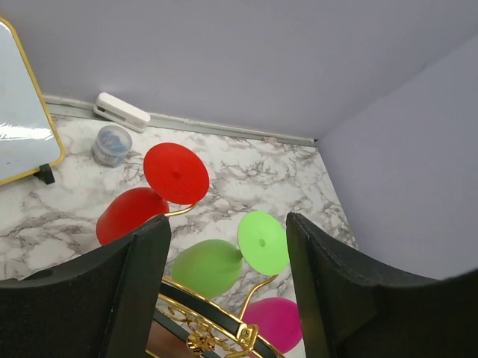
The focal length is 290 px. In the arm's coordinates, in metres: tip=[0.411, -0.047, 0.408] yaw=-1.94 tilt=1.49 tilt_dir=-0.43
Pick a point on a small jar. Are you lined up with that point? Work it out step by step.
Small jar: pixel (113, 144)
Going straight down, the gripper lands at: (71, 321)
Offset right in the picture: about -0.024 m (as if seen from straight overhead; perspective puts the point's pixel right of the landing spot)
Offset up in the picture: about 0.272 m
Picture right, in the arm's axes = (cos(yaw), sin(yaw)) = (cos(-1.94), sin(-1.94)) = (-0.361, -0.933)
Picture up, in the arm's axes = (-sin(yaw), cos(yaw)) = (0.933, -0.361)
Move = offset right * picture right + offset up * picture up = -0.024 * (-0.361, -0.933) + 0.272 * (0.933, -0.361) = (0.262, -0.076) m
New position = tip + move = (0.411, -0.047) + (0.262, -0.076) = (0.673, -0.123) m
Length of the move = sqrt(0.262^2 + (-0.076)^2) = 0.273 m
Lined up (within 0.02 m)? 0.273 >= 0.02, so no
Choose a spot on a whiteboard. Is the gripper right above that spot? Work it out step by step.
Whiteboard: pixel (22, 127)
Going straight down, the gripper lands at: (71, 321)
Offset right in the picture: about -0.146 m
Offset up in the picture: about 0.237 m
Picture right, in the arm's axes = (cos(yaw), sin(yaw)) = (cos(-1.94), sin(-1.94)) = (-0.361, -0.933)
Picture up, in the arm's axes = (-sin(yaw), cos(yaw)) = (0.933, -0.361)
Move = offset right * picture right + offset up * picture up = -0.146 * (-0.361, -0.933) + 0.237 * (0.933, -0.361) = (0.274, 0.051) m
New position = tip + move = (0.411, -0.047) + (0.274, 0.051) = (0.685, 0.004) m
Length of the move = sqrt(0.274^2 + 0.051^2) = 0.279 m
Lined up (within 0.02 m)? 0.279 >= 0.02, so no
